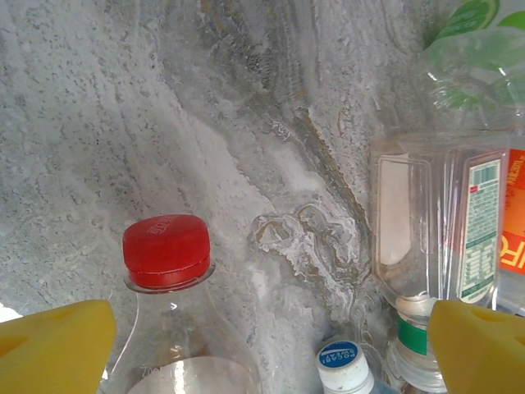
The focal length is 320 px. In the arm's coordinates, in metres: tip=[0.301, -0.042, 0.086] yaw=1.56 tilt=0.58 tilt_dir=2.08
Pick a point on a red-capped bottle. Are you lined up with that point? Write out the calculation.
Red-capped bottle: pixel (166, 250)
Where the gripper would land: (196, 248)
Offset right in the image ≈ -0.022 m
Offset up in the image ≈ 0.016 m
Image right, in the arm's axes = (cos(yaw), sin(yaw)) = (cos(1.56), sin(1.56)) = (0.011, 1.000)
Image up, in the arm's axes = (-sin(yaw), cos(yaw)) = (-1.000, 0.011)
Move = offset right × image right + offset up × image up = -0.022 × (0.011, 1.000) + 0.016 × (-1.000, 0.011) = (-0.016, -0.022) m
Goal = tip + move = (0.301, -0.042) + (-0.016, -0.022) = (0.285, -0.064) m
Distance to move = √((-0.016)² + (-0.022)²) = 0.027 m
Lined up (within 0.02 m)? 0.027 ≥ 0.02, so no
